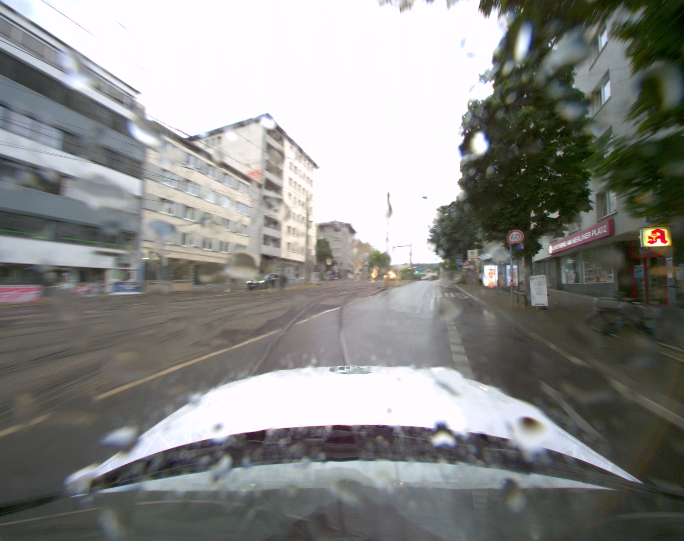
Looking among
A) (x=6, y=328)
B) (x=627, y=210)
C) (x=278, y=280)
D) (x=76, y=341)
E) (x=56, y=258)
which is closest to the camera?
(x=627, y=210)

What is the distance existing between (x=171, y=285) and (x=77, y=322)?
1503 centimetres

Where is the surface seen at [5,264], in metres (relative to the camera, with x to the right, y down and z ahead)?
(-22.34, -0.29, 16.75)

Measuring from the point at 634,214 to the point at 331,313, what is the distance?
771 centimetres

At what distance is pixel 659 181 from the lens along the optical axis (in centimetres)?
386

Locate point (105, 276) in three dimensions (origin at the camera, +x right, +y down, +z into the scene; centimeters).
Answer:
(-1904, 62, 2020)

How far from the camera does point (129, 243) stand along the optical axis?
22.0m

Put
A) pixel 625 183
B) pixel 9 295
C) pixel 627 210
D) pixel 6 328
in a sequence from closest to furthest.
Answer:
pixel 625 183, pixel 627 210, pixel 6 328, pixel 9 295

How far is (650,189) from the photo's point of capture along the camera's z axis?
3.79 meters

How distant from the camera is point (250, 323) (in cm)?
759

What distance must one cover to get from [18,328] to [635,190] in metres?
14.4

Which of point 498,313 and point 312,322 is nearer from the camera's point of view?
point 312,322

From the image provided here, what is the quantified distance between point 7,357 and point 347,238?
247 feet

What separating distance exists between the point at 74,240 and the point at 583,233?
1282 inches

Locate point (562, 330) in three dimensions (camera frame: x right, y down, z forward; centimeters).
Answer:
(530, 148, 628)

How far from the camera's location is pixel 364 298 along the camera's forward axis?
14.2 meters

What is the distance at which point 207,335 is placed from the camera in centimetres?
615

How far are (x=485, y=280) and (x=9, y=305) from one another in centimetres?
3009

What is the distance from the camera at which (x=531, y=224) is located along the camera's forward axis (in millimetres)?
10959

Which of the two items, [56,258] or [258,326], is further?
[56,258]

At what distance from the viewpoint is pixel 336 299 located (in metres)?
14.1

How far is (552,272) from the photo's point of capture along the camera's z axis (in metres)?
20.4
